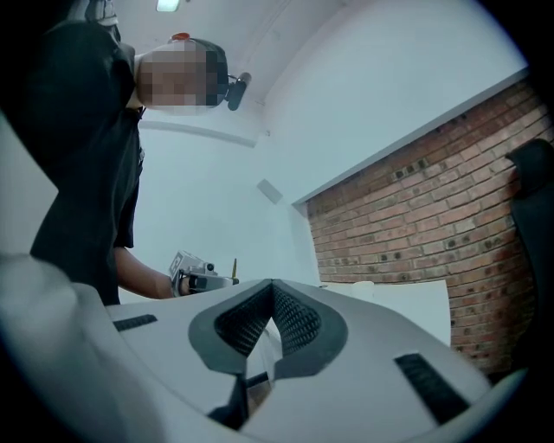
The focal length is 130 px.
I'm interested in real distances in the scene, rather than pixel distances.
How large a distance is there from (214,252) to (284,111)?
1.49 meters

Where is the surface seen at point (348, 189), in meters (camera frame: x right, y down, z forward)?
(0.485, -0.196, 0.804)

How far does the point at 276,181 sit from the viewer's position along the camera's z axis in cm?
108.7

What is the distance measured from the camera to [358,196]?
2.435ft

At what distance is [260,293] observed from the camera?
81mm

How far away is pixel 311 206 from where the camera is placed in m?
1.09

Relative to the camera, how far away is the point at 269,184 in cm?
105.8

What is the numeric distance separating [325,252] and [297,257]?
0.22 m

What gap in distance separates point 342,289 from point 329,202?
0.61 meters

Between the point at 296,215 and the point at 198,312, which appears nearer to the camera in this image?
the point at 198,312

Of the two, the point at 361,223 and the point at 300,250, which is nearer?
the point at 361,223

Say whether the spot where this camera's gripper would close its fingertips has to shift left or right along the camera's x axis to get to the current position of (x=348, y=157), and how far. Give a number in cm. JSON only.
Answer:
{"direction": "right", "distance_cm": 41.6}

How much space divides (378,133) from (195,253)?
124.8cm

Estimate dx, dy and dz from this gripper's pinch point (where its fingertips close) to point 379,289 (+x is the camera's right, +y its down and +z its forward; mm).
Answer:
(564, 332, 438)

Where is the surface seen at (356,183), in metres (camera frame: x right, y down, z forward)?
(0.517, -0.222, 0.755)

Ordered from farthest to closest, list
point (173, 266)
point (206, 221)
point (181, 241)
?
1. point (206, 221)
2. point (181, 241)
3. point (173, 266)

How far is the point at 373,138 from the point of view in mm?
515

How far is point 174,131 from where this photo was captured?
0.88 meters

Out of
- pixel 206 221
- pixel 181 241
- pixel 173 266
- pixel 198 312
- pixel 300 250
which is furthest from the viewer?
pixel 300 250

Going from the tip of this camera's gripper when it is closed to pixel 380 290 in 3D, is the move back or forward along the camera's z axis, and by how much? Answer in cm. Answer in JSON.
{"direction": "forward", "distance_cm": 42.5}

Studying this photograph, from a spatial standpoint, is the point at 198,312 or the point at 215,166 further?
the point at 215,166

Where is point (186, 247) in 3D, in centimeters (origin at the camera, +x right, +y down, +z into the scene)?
(-57.2, 19.0, 73.0)

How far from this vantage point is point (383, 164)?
1.954 feet

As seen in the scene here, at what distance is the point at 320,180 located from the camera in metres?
0.82

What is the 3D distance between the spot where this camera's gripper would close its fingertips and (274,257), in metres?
0.94

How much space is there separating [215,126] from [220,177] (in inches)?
23.43

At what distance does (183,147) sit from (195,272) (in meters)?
1.15
